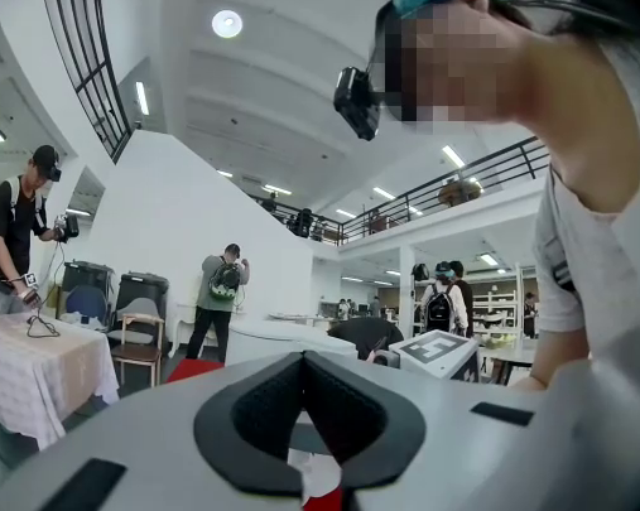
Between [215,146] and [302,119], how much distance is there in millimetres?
2739

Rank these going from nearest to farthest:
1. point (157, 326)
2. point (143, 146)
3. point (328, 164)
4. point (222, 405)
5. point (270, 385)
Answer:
point (222, 405) < point (270, 385) < point (157, 326) < point (143, 146) < point (328, 164)

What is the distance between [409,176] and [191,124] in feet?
20.46

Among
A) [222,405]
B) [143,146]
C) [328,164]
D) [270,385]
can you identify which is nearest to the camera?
[222,405]

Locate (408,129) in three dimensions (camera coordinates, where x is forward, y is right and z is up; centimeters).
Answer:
(389.2, 211.1, 297.5)

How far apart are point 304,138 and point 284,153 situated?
0.81 meters

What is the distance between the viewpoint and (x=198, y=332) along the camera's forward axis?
202.3 centimetres

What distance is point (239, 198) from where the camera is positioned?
3.13 meters

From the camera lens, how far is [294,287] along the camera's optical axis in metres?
3.60

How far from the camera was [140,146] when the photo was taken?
2.06 metres

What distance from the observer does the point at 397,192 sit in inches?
226.58

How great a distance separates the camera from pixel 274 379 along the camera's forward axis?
7.6cm

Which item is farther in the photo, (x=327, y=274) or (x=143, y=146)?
(x=327, y=274)

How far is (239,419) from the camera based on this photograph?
51mm

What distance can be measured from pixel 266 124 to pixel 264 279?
12.870ft

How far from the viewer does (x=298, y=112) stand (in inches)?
154.99

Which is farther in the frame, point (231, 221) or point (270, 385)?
point (231, 221)

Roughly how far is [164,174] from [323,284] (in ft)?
15.47

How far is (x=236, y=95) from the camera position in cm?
337.7

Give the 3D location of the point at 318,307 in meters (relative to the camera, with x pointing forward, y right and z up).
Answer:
(5.419, -0.027, -1.514)

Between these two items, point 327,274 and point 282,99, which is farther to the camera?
point 327,274

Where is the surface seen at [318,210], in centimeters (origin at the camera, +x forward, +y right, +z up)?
(678.6, -3.6, 164.4)

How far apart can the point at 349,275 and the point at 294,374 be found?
5.93m
